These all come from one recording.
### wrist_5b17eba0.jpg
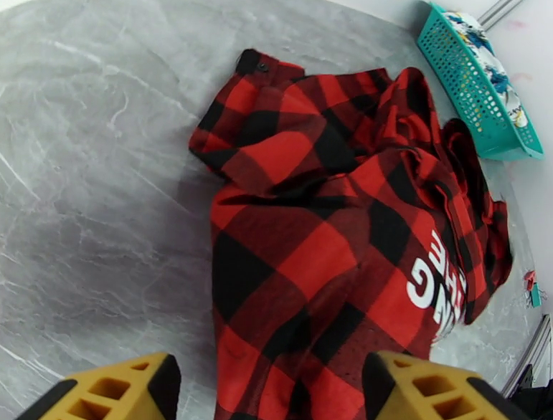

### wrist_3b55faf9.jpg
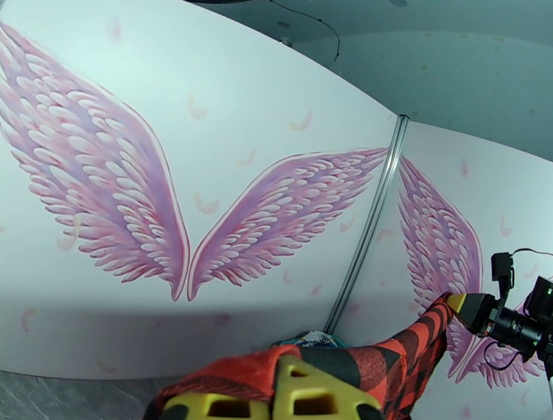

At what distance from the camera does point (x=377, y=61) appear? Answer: 2155mm
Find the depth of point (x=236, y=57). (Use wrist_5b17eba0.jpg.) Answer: 280mm
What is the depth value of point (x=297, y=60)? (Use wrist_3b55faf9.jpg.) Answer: 670mm
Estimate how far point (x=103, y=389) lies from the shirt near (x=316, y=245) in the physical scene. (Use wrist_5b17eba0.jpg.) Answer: 122mm
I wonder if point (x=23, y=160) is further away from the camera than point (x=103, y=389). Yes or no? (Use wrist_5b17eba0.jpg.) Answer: Yes
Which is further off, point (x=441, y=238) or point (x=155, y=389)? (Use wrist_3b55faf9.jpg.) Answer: Point (x=441, y=238)
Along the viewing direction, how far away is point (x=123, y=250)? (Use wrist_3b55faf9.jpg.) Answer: 578mm
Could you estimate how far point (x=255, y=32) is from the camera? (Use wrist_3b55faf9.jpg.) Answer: 588mm
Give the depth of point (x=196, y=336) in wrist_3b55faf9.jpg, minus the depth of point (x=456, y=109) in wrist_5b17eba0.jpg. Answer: 294mm
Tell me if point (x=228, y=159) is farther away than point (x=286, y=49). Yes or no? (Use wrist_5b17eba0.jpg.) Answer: No
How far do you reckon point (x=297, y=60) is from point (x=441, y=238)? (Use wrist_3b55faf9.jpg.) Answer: 651mm
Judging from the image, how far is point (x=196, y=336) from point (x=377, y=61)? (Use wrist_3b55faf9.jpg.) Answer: 2351mm
